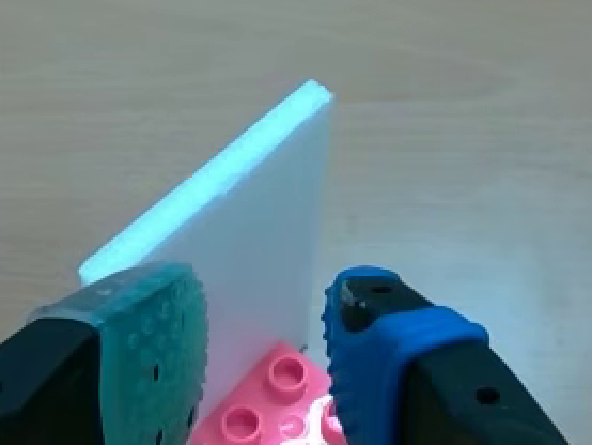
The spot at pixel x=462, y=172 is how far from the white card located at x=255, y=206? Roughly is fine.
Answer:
12 centimeters
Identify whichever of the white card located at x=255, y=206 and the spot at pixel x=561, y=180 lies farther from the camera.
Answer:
the spot at pixel x=561, y=180
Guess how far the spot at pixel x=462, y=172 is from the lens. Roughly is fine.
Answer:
26 centimeters
